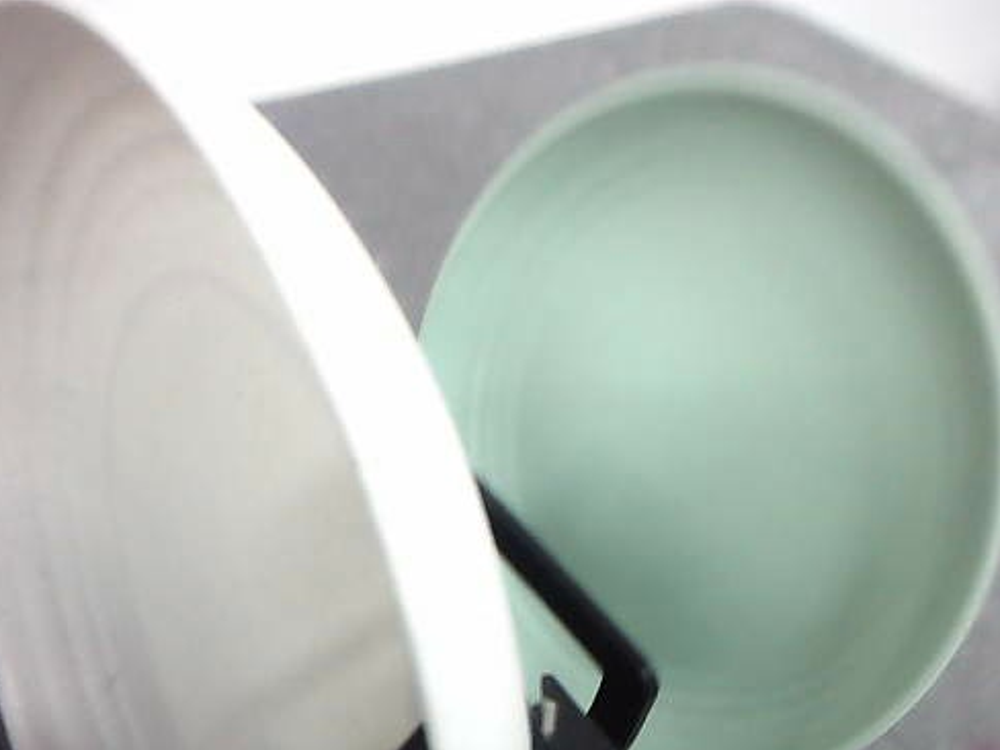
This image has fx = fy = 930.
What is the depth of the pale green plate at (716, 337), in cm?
25.9
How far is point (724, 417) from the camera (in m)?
0.286
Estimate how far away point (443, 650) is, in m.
0.082
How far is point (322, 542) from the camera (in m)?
0.156
